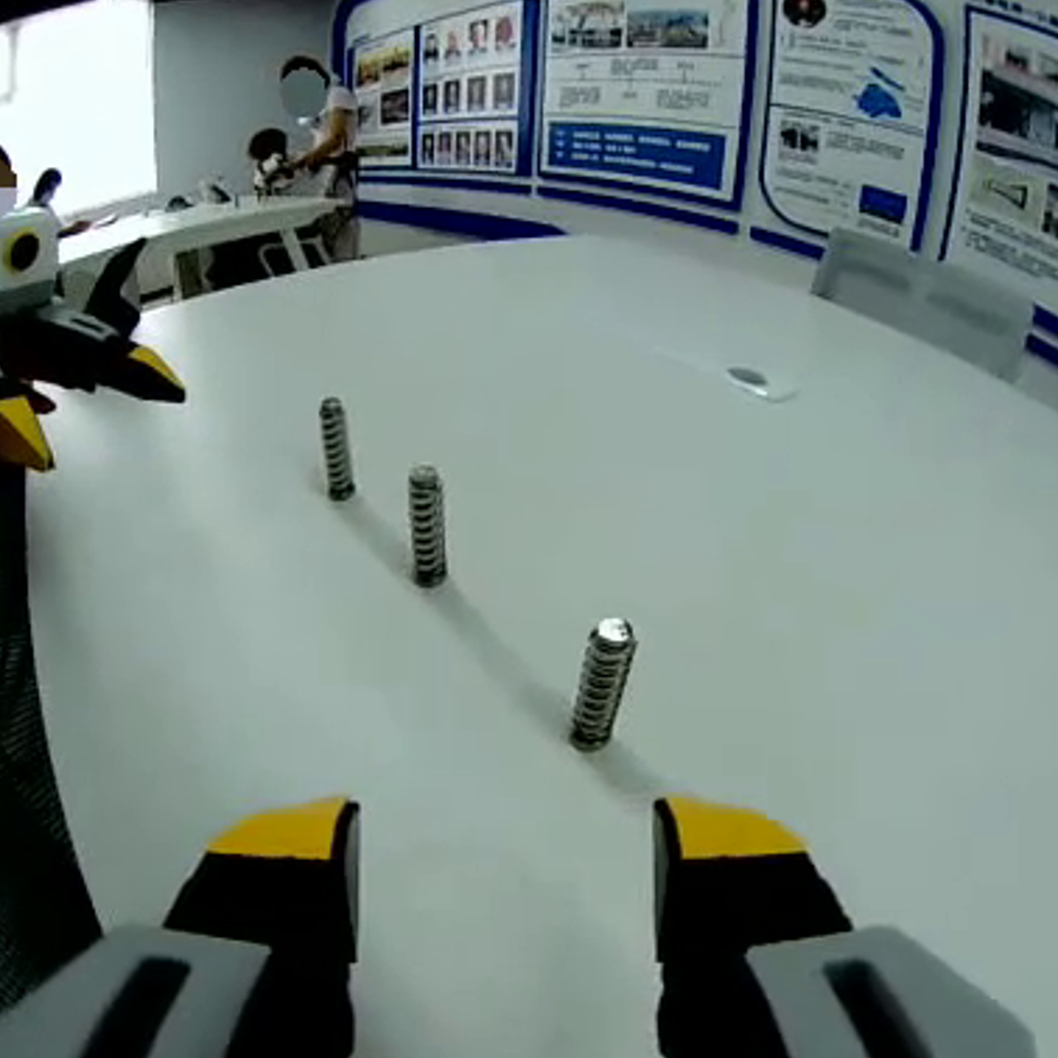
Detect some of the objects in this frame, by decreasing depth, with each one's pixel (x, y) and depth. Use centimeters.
blue white wall poster: [382, 68], 313.2 cm
blue white wall poster: [471, 62], 259.8 cm
gray plastic chair: [967, 314], 73.8 cm
metal spring: [331, 412], 30.1 cm
metal spring: [426, 513], 25.4 cm
metal spring: [611, 647], 17.6 cm

